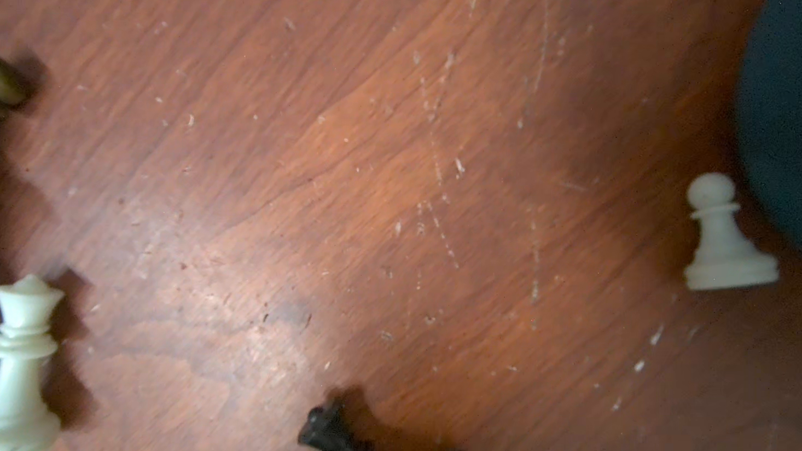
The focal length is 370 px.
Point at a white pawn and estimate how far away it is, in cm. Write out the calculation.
Location: (730, 264)
Edge pixels: (721, 174), (732, 287)
Size in pixels = sqrt((732 - 721)^2 + (287 - 174)^2) = 114 px
Physical size ≈ 2.4 cm
Distance = focal length * physical size / size in pixels = 370 * 2.4 / 114 = 7.8 cm
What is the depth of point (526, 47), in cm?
8.6
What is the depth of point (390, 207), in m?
0.090
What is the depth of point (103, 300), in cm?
9.4
